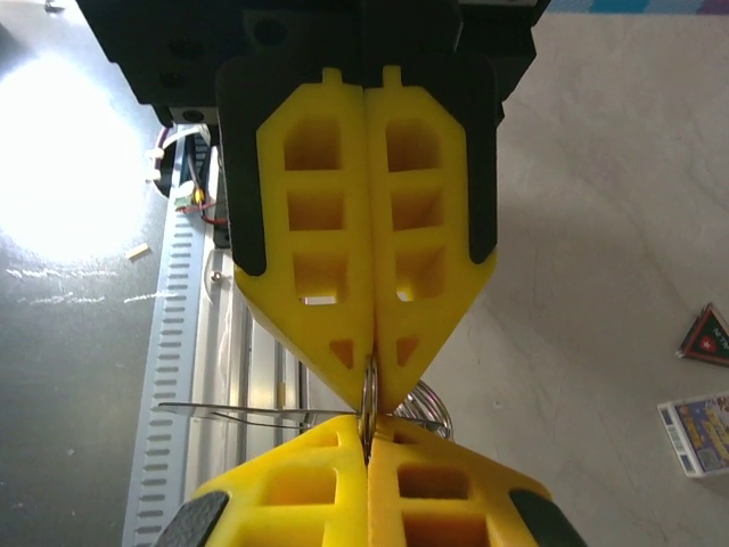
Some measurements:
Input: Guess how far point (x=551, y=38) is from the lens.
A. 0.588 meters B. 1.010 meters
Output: A.
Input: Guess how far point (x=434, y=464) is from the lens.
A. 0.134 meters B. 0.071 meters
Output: B.
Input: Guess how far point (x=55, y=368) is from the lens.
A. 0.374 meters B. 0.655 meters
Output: A.
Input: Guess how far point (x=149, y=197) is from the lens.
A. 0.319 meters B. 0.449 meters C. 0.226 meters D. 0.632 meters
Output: B.
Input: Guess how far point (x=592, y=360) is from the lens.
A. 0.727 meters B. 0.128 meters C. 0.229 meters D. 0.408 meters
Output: D.
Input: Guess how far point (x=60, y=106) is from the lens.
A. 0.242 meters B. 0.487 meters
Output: B.
